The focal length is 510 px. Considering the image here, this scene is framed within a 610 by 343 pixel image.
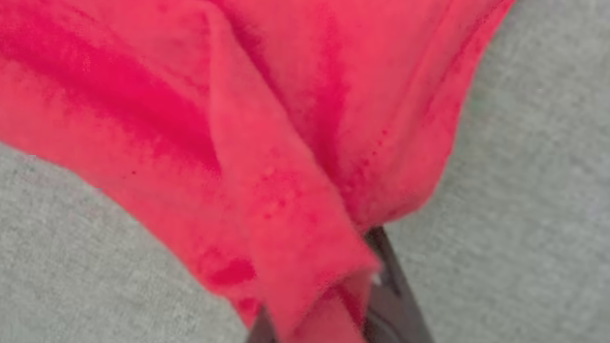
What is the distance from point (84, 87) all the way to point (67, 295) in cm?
7.5

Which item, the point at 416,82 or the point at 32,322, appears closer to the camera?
the point at 416,82

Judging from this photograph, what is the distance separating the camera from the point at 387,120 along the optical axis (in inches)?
5.43

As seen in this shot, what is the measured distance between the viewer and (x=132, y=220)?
0.543 ft

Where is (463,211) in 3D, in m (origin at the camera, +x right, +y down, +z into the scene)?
(0.048, 0.012, 0.149)

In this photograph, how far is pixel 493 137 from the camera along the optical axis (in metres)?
0.146

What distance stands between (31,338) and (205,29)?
0.133 meters

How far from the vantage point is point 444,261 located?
15.1cm

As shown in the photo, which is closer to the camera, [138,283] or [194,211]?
[194,211]

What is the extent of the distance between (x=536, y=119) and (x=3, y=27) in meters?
0.159

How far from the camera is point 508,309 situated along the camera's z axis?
0.494 ft

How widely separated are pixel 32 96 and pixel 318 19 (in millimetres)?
86

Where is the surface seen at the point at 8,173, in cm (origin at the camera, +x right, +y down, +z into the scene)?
(-9.9, 0.0, 17.2)

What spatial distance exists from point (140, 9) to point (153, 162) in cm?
4.2

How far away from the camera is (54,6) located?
0.487 ft

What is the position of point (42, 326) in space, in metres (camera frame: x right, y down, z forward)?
(-0.095, 0.056, 0.184)

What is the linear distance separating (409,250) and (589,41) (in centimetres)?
8.0

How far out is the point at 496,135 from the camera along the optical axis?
145 mm

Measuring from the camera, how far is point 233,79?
0.437 ft

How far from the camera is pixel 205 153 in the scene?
0.144 metres

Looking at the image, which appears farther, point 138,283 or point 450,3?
point 138,283
